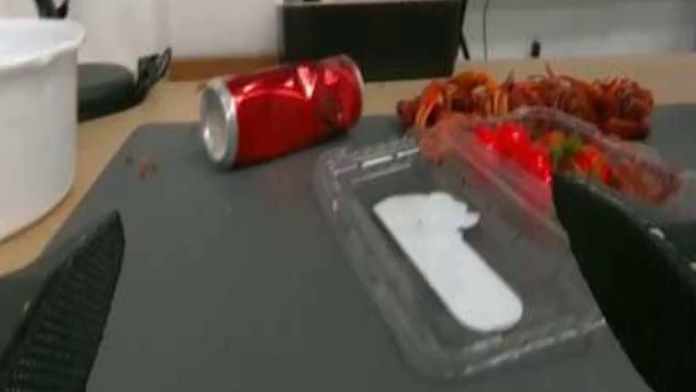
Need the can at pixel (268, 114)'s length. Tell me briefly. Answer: It's about 14.9 cm long.
